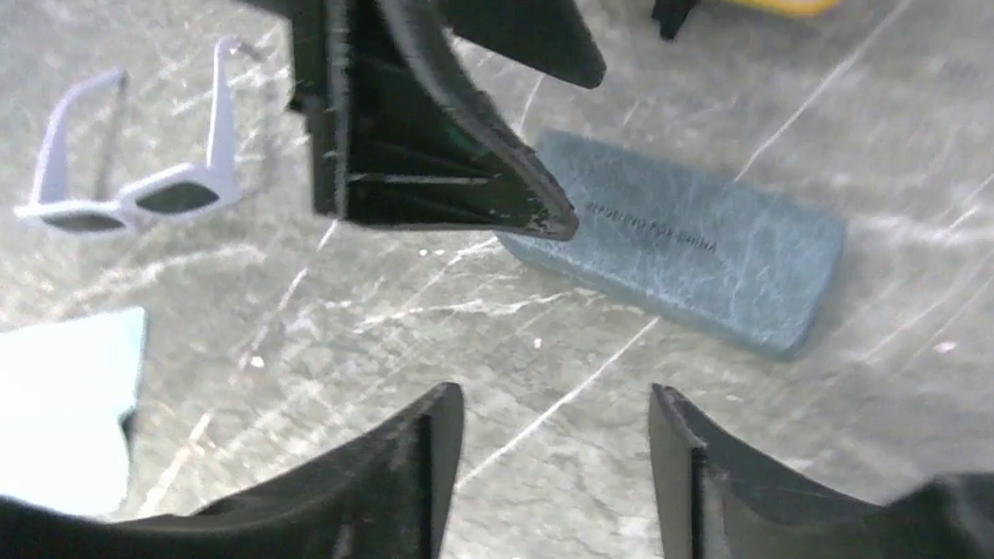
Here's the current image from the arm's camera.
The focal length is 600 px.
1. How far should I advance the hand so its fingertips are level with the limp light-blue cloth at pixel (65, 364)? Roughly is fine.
0.15 metres
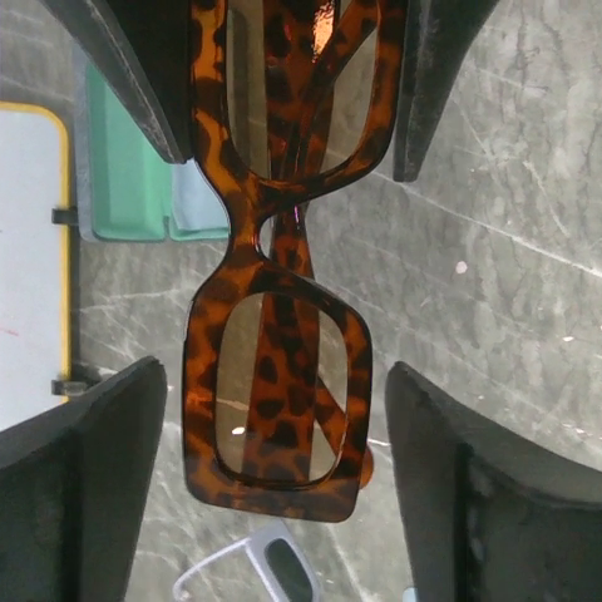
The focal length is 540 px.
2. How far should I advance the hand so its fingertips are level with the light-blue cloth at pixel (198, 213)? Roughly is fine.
0.23 metres
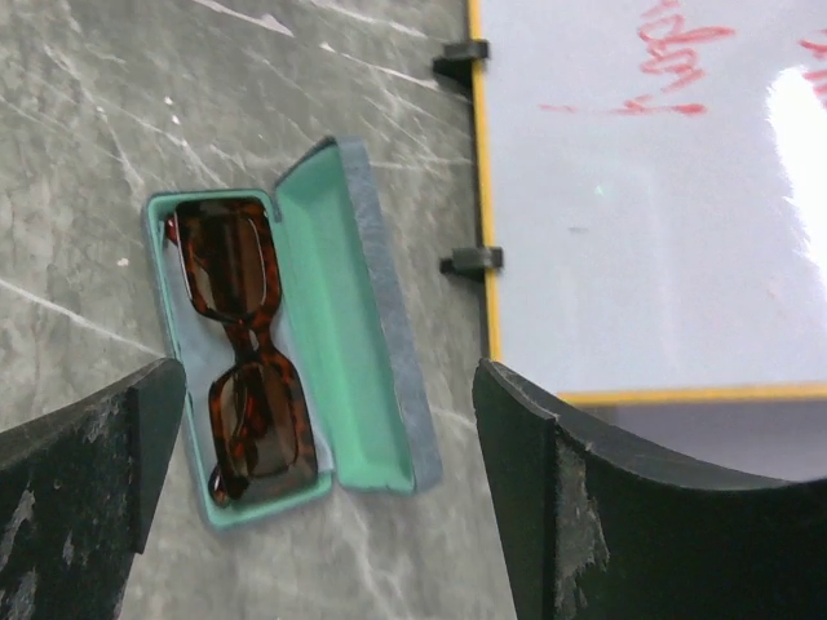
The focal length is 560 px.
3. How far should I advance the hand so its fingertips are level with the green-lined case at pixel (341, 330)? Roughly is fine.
0.09 metres
